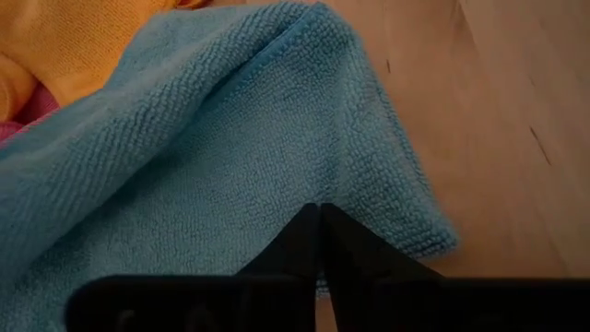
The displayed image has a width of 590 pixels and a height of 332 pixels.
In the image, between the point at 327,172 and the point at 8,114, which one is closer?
the point at 327,172

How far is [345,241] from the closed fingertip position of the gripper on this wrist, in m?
0.03

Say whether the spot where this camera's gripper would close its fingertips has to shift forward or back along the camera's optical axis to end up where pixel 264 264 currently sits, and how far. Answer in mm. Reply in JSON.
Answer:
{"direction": "back", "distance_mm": 48}

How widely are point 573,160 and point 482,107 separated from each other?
1.18 inches

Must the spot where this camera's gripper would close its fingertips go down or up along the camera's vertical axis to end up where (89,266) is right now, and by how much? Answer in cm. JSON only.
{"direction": "down", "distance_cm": 2.3}

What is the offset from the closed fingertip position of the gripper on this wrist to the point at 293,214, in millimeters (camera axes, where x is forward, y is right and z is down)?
(1, -11, -2)

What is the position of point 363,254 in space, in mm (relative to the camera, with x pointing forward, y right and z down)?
(68, 15, 20)

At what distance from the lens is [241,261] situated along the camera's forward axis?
0.11 metres

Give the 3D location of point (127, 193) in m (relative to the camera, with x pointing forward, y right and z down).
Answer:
(0.131, -0.075, 0.011)

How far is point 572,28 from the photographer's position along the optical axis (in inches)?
3.89

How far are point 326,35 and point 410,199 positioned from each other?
0.07m

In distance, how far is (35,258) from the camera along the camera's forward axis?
0.406 ft

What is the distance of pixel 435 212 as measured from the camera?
0.09 meters

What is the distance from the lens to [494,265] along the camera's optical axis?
0.09 metres

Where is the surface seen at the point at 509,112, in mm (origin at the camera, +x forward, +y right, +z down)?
(99, 71, -19)

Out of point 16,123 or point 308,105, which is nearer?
point 308,105

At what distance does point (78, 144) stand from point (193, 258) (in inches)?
2.38

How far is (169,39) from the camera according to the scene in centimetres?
14.0

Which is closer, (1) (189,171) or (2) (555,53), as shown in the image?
(2) (555,53)

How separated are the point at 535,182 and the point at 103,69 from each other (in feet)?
0.72

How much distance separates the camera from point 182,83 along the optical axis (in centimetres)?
11.2

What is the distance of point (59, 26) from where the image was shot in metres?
0.18

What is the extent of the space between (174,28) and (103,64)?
0.07 meters

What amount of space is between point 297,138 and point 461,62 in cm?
6.7

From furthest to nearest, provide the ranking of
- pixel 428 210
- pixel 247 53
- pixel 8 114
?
pixel 8 114 → pixel 247 53 → pixel 428 210

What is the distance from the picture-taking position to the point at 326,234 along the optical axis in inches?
3.61

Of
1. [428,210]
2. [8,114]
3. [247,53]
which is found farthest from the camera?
[8,114]
